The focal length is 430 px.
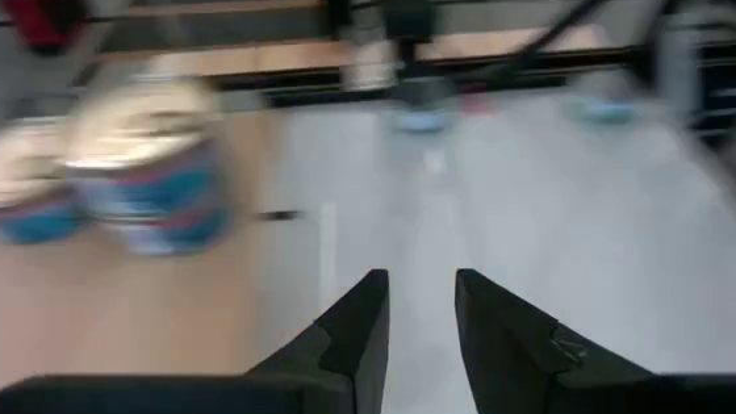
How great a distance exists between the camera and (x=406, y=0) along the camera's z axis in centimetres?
51.8

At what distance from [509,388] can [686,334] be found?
41.9 centimetres

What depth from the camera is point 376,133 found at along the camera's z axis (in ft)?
1.907

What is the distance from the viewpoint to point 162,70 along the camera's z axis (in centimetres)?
69.9

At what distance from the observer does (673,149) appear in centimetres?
54.0

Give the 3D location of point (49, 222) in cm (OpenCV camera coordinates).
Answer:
(-20.5, 1.0, 28.0)

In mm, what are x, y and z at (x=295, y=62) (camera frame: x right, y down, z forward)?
(-117, -233, 693)

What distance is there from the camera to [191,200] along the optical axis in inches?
9.65

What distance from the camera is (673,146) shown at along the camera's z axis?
54.4cm

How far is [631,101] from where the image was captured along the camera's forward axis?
560 mm

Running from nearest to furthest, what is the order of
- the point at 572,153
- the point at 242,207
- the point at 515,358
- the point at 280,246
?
the point at 515,358 → the point at 242,207 → the point at 280,246 → the point at 572,153

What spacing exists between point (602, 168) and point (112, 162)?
1.714 ft

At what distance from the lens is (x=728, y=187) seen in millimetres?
493

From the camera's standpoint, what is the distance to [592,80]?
0.593 metres

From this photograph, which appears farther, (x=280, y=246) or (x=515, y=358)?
(x=280, y=246)

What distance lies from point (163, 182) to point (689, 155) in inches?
23.93

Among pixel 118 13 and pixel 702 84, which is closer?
pixel 702 84

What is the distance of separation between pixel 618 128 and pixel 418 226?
33.1 centimetres

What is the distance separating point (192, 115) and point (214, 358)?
0.134m

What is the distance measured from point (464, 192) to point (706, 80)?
0.474m

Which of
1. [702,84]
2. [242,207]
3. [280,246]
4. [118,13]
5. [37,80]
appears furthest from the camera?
[118,13]

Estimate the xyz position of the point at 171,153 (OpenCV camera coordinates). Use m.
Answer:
(-0.101, -0.028, 0.223)
